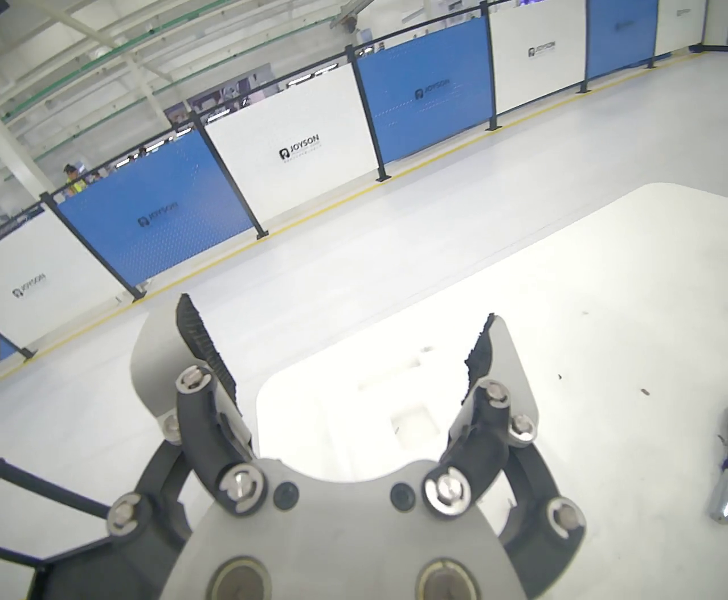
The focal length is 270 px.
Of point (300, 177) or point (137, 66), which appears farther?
point (137, 66)

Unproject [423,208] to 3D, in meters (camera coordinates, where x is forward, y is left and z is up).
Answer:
(2.167, -0.465, 0.715)

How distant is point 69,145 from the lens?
10.814 ft

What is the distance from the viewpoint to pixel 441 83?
2604 millimetres

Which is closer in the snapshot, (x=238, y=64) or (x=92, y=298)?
(x=92, y=298)

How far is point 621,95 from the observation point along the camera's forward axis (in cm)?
283.3

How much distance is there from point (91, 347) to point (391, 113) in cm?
338.4

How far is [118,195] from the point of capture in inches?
80.47

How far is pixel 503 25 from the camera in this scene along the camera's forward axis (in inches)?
99.00

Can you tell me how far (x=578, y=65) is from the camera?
2.978 meters

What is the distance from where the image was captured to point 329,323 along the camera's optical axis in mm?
1494

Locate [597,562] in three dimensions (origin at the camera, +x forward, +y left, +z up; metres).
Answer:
(0.216, -0.206, -0.229)

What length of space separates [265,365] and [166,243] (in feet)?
6.118

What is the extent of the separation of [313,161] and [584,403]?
8.923 ft

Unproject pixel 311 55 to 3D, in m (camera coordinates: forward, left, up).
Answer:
(3.965, 0.787, 3.704)

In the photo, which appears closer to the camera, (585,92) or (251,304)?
(251,304)

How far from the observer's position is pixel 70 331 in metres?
2.358

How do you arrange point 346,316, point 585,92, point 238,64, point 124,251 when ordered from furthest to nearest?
1. point 238,64
2. point 585,92
3. point 124,251
4. point 346,316

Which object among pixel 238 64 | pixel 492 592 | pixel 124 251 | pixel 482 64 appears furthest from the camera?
pixel 238 64

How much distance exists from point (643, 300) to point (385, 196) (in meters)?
2.357

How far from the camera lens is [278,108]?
220.5cm

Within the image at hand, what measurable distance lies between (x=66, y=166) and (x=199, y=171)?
2961 mm

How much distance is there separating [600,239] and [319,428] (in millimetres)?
600
